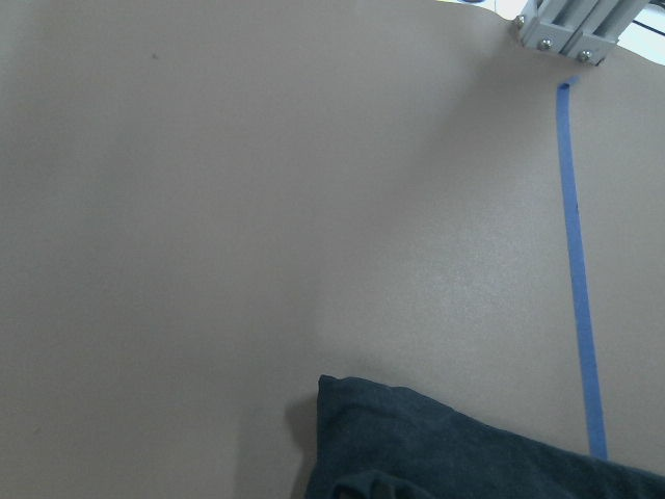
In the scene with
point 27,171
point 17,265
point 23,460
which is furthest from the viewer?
point 27,171

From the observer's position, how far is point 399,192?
11.59 inches

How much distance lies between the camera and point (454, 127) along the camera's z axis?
12.75 inches

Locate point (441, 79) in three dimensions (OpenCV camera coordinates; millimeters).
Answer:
(76, -122, 340)

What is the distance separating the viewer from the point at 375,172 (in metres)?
0.298

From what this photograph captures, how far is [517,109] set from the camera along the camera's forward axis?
34.1 centimetres

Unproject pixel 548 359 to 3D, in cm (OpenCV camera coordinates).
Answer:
(11.8, 5.9, 26.5)

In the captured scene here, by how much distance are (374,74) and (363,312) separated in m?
0.172

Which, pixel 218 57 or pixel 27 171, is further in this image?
pixel 218 57

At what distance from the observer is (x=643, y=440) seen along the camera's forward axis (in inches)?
10.05

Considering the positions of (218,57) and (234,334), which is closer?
(234,334)

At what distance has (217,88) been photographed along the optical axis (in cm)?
30.4

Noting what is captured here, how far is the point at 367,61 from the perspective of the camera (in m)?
0.336

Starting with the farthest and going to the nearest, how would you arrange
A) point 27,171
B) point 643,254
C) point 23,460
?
1. point 643,254
2. point 27,171
3. point 23,460

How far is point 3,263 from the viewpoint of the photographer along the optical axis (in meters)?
0.236

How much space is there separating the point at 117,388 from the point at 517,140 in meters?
0.285

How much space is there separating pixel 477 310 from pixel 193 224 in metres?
0.164

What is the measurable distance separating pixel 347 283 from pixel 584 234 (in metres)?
0.160

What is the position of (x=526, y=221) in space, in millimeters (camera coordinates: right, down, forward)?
(121, -19, 302)

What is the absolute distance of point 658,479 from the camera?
0.235 m

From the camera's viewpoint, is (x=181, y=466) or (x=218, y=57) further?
(x=218, y=57)

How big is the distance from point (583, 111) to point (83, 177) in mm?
336

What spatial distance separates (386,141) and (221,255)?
129 millimetres
